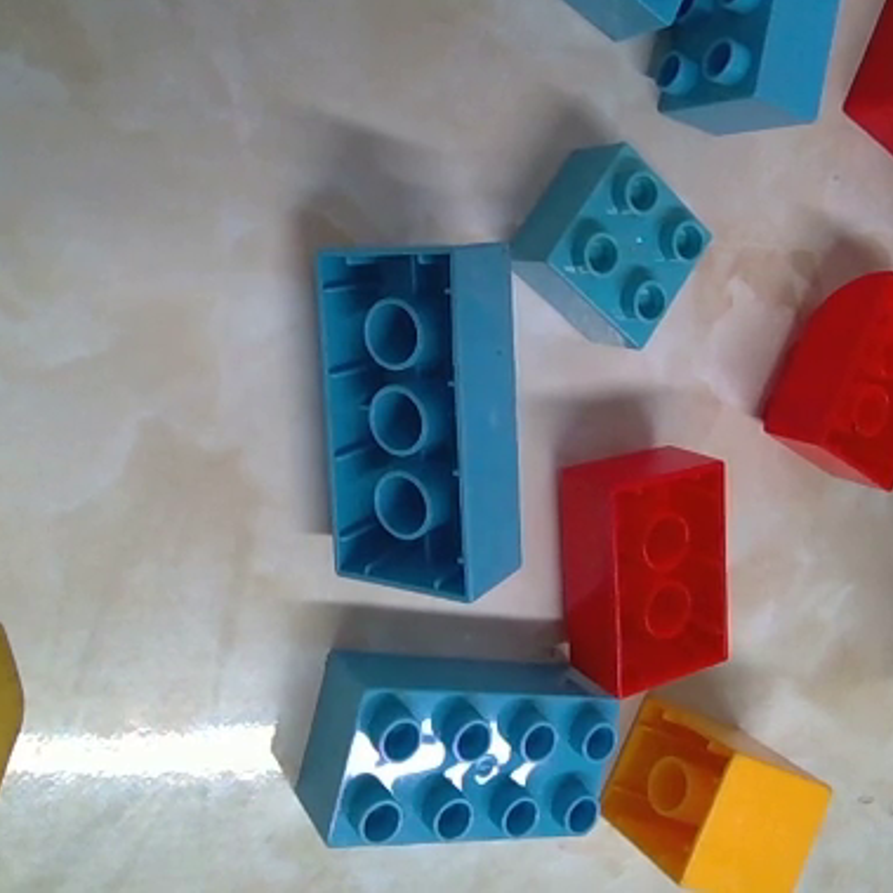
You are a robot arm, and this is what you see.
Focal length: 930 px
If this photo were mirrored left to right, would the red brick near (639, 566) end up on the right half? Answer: No.
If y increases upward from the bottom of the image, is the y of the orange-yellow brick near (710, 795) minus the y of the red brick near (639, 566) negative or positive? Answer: Negative.
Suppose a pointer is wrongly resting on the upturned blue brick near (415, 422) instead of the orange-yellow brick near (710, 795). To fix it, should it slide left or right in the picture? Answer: Right.
